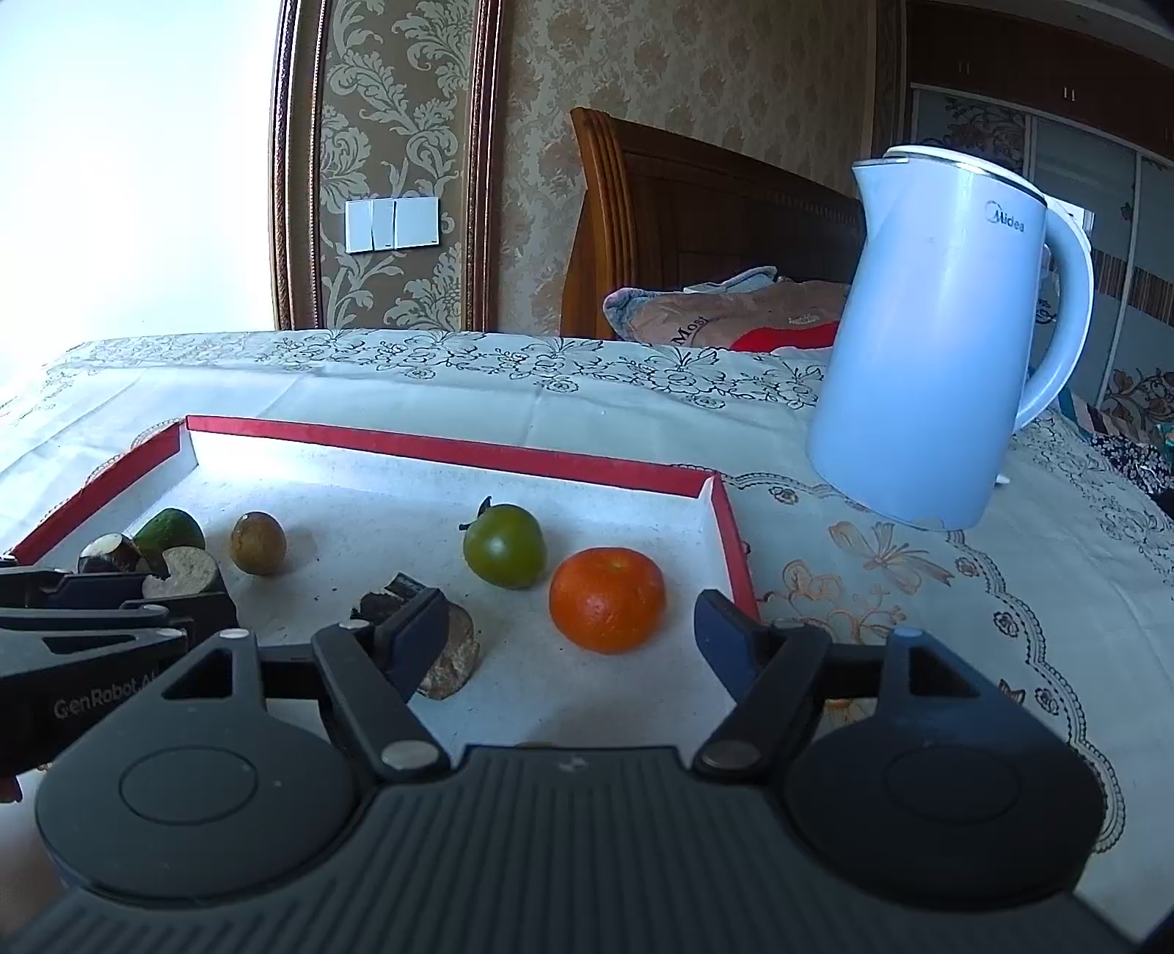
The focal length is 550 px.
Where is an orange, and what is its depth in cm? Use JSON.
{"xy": [607, 599], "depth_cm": 18.6}
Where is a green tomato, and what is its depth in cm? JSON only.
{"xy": [505, 544], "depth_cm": 21.4}
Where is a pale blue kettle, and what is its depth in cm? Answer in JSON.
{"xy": [947, 338], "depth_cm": 25.9}
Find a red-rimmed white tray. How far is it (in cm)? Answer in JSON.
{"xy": [456, 454], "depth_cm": 27.2}
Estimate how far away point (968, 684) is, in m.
0.061
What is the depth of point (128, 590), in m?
0.150
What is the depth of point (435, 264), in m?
0.923
